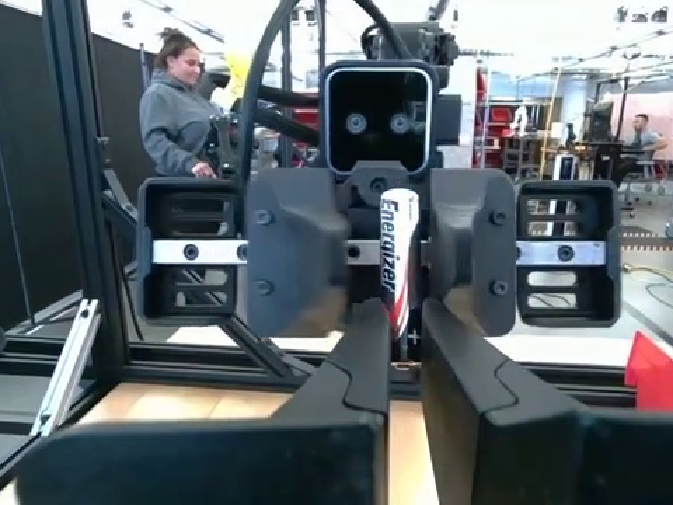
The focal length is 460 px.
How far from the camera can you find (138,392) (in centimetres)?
55.1

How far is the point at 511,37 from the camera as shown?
13.888ft

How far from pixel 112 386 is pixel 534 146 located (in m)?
4.72

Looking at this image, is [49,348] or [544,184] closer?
[544,184]

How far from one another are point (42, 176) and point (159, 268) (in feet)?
8.92

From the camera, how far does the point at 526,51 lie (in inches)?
168.05

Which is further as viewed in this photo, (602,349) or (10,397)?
(602,349)

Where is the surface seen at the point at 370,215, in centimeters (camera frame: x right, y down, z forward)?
(1.4, -1.5, 17.9)

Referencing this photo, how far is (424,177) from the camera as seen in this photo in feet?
0.63

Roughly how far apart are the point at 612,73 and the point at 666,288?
2.38m

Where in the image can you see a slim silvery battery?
(397, 260)

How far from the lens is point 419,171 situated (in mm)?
193

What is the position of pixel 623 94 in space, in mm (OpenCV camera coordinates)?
(2712, -1491, 4121)

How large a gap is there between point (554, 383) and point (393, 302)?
0.52m

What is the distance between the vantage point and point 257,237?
0.500ft

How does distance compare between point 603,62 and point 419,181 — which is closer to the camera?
point 419,181

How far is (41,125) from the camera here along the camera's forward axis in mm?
2405

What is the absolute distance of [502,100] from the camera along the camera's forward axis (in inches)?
174.07
